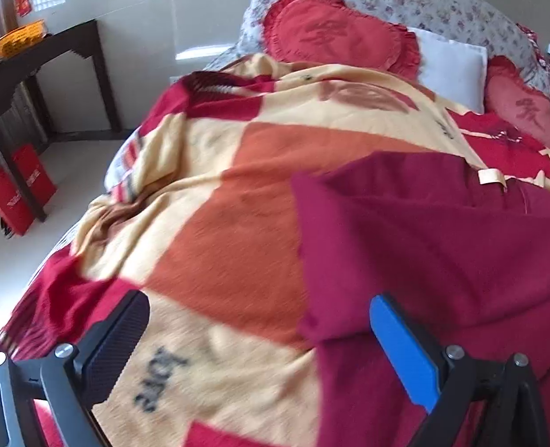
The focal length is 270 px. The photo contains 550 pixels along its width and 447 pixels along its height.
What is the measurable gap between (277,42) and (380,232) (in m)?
0.676

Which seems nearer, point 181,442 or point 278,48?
point 181,442

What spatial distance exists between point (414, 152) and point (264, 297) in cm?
23.2

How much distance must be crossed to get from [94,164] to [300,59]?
1.312 meters

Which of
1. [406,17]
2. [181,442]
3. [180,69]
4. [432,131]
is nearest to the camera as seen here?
[181,442]

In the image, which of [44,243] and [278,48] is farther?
[44,243]

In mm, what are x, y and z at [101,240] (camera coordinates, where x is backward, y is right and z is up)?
(-238, -178, -19)

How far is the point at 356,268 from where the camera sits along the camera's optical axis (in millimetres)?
190

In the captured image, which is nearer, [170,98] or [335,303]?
[335,303]

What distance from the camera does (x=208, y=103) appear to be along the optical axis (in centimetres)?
34.2

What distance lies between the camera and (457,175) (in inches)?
9.53

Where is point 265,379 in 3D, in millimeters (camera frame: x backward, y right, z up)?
(-170, -5, -111)

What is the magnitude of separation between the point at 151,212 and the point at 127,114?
5.135 ft

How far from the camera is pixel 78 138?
1.498 metres

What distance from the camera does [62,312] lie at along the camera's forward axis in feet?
0.564

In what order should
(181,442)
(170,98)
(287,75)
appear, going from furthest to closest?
(287,75) > (170,98) > (181,442)

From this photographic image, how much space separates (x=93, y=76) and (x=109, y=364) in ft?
5.915

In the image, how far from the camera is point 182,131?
0.311 m

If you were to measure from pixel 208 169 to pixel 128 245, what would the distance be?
0.402 feet

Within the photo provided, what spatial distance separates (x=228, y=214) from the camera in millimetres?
249

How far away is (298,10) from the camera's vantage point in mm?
608

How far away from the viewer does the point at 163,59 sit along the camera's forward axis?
1.140 meters

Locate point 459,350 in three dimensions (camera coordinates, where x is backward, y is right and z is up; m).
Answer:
(-0.068, 0.062, -0.042)
